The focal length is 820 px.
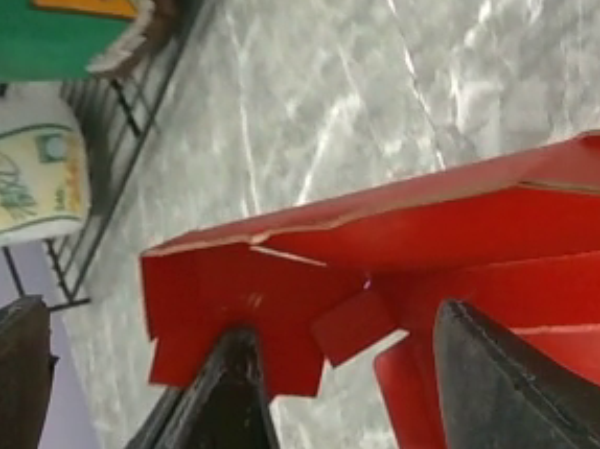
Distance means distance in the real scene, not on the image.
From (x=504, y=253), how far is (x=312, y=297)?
0.227ft

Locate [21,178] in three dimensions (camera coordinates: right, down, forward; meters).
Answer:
(-0.181, -0.030, 0.528)

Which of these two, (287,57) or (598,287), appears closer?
(598,287)

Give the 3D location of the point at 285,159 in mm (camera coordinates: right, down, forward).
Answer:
(-7, -31, 393)

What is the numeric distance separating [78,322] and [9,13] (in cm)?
37.6

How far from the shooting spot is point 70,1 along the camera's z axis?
0.377 meters

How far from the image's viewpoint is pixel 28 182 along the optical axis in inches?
20.91

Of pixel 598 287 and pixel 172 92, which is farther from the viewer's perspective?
pixel 172 92

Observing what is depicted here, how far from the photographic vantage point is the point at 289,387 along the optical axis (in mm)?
288

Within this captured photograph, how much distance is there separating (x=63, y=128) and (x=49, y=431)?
30.2 cm

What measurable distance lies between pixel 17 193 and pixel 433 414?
331 mm

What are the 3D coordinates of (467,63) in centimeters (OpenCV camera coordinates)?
(5.8, -5.6, 28.9)

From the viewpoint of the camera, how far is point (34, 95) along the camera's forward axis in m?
0.558

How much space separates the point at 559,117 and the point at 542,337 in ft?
0.228

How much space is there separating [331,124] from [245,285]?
11.8cm

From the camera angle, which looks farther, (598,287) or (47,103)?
(47,103)

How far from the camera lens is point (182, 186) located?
0.484m

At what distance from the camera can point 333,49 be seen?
1.137ft

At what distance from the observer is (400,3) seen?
1.015ft

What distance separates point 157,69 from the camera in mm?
473

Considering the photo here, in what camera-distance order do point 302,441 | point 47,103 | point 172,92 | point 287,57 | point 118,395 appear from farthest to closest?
point 118,395
point 47,103
point 172,92
point 302,441
point 287,57

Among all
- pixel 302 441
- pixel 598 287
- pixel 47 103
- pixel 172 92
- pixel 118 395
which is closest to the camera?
pixel 598 287

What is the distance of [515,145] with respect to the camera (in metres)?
0.280
